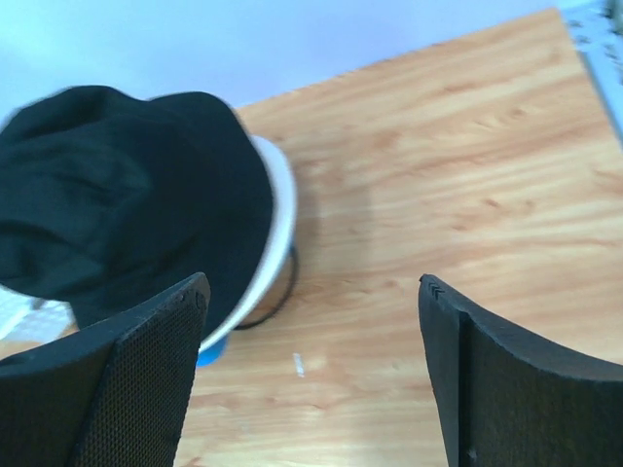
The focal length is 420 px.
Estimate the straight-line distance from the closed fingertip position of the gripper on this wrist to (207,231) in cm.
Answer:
20.3

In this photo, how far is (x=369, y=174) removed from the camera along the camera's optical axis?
527mm

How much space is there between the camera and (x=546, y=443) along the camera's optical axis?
0.202ft

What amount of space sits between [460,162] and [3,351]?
0.712 m

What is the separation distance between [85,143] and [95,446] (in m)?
0.248

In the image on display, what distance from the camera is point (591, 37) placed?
0.501 metres

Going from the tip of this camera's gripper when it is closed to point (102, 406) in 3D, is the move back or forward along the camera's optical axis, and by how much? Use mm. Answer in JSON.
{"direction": "back", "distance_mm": 68}

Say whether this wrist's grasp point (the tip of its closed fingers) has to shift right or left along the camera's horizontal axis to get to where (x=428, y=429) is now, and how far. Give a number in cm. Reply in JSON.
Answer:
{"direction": "right", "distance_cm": 10.9}

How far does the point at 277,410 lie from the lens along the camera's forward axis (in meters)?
0.451

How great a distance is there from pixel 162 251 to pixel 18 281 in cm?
10.3

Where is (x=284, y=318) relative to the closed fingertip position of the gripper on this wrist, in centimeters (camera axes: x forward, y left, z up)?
(34.3, 3.2, -8.1)

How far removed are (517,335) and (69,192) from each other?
279 mm

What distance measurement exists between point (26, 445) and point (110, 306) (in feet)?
0.901

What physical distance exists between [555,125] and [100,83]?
0.614m

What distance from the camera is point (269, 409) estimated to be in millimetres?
455

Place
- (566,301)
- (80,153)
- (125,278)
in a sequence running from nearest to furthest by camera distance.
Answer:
(80,153), (125,278), (566,301)

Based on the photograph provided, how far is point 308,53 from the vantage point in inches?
23.00

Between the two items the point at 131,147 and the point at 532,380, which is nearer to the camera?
the point at 532,380

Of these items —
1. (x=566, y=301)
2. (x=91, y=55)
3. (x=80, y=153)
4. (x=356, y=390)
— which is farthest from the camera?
(x=91, y=55)

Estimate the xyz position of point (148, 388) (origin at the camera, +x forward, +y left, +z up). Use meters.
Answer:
(0.101, 0.039, -0.037)

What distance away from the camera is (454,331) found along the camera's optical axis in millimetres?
105

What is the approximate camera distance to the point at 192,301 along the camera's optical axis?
132mm

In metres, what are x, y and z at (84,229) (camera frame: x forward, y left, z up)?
(0.277, 0.147, 0.003)

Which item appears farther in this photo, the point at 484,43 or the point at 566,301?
the point at 484,43

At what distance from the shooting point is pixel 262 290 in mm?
369

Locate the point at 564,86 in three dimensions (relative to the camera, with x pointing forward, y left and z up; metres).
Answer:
(0.472, -0.296, 0.173)

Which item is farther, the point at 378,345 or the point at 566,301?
the point at 378,345
